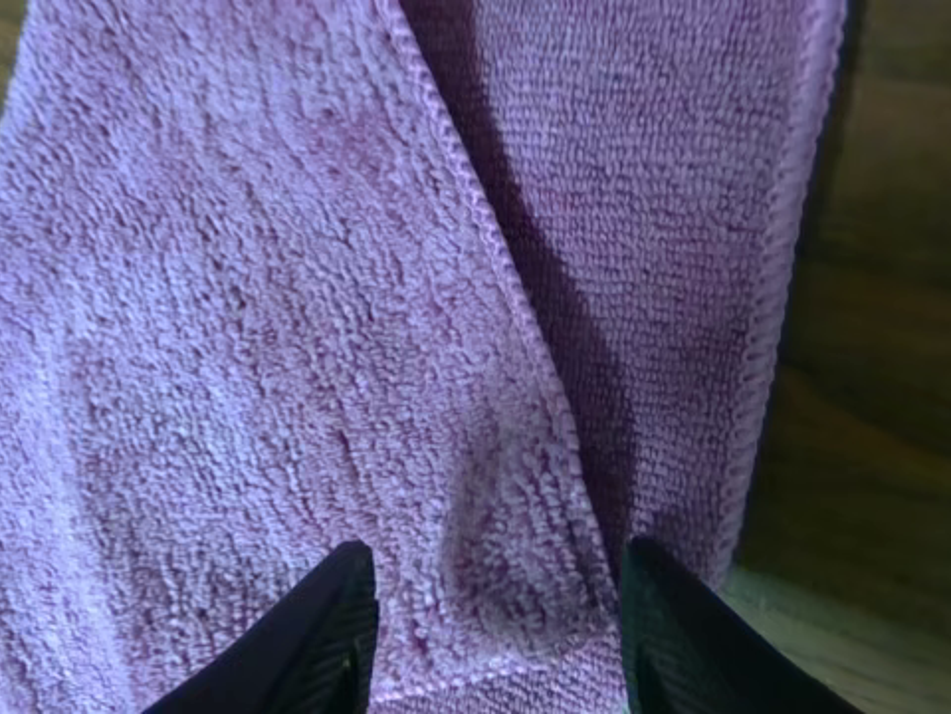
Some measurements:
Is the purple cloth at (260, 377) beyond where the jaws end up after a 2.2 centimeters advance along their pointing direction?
Yes
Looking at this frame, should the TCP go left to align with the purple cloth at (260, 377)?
Yes
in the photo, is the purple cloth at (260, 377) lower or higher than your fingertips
Higher
